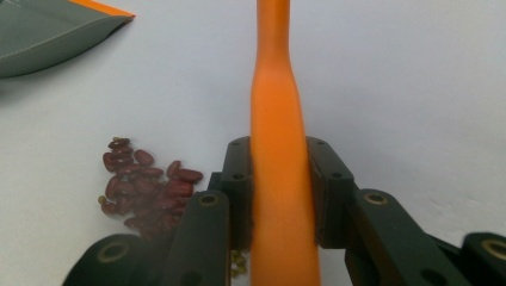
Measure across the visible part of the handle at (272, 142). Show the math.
Real size ~ 2.0 cm
Edge pixels: (249, 143), (306, 142)
Size in pixels = sqrt((306 - 249)**2 + (143 - 142)**2) = 57 px
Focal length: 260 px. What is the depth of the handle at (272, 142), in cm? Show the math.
Depth = focal length * real size / size in pixels = 260 * 2.0 / 57 = 9.1 cm
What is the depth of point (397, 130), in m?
0.176
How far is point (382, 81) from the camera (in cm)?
19.8
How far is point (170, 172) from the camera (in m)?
0.173
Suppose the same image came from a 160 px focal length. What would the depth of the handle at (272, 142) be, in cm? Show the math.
Depth = focal length * real size / size in pixels = 160 * 2.0 / 57 = 5.6 cm
